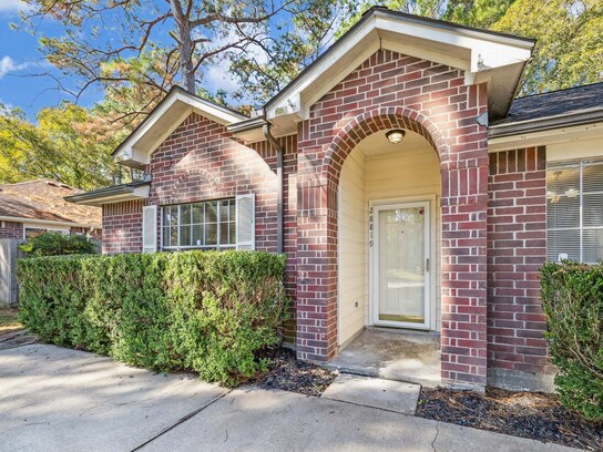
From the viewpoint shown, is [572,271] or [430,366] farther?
[430,366]

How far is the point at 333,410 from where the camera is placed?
3.01m

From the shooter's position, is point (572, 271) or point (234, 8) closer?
point (572, 271)

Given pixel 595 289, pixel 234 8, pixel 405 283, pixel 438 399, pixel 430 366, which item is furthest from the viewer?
pixel 234 8

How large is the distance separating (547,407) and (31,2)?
13.1 meters

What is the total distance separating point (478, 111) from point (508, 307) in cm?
231

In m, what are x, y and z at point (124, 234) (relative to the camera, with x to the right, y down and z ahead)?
(-3.98, 0.18, 6.96)

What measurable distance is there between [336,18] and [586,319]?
11.4 metres

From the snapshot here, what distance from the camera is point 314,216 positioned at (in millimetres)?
4053

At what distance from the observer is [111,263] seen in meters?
4.46

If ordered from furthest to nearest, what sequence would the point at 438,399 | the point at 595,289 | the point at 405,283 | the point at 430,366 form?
the point at 405,283
the point at 430,366
the point at 438,399
the point at 595,289

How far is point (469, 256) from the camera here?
3.19 m

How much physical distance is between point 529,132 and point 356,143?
202 centimetres

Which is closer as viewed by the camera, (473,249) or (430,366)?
(473,249)

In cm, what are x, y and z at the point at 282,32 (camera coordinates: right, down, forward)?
(-64, -663, 1014)

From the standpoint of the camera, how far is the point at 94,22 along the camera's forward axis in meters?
9.22

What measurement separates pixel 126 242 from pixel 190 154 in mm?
2772

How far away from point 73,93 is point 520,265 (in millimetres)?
12337

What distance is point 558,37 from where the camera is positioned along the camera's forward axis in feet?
33.3

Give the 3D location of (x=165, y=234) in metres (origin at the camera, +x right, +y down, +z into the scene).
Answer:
(-2.70, 0.16, 6.12)

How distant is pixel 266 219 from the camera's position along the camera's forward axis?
485 cm

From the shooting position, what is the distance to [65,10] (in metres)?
8.50

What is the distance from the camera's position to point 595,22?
30.9 ft
